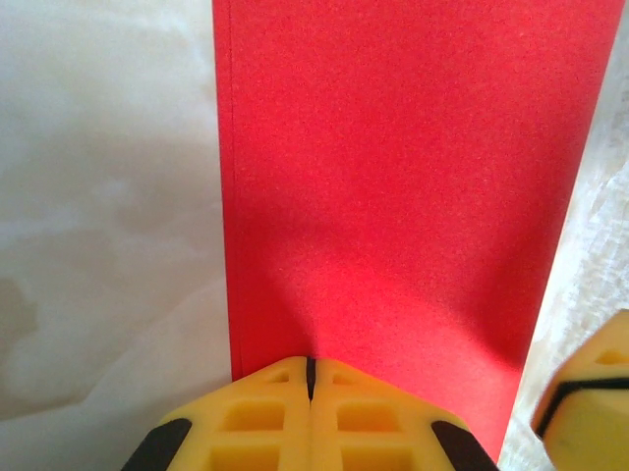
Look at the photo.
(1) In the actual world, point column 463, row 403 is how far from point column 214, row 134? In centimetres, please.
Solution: 13.4 centimetres
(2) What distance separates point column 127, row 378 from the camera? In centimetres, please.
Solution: 6.7 centimetres
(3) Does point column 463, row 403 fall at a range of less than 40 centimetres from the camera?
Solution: yes
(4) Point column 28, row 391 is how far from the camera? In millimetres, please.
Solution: 58 millimetres
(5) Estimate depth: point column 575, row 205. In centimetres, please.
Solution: 18.9 centimetres
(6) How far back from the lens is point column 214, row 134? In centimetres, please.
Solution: 6.6 centimetres
